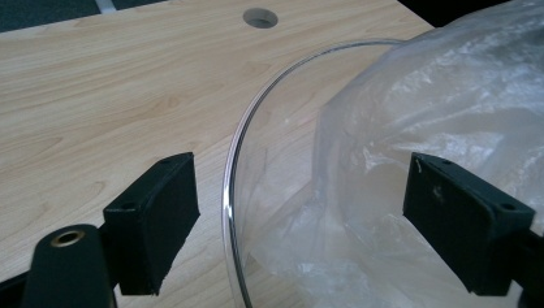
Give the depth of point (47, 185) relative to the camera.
Depth: 23.3 cm.
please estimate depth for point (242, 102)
31.0 cm or so.
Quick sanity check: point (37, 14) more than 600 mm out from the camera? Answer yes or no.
yes
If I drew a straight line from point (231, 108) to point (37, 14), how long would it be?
Close to 155.7 cm.
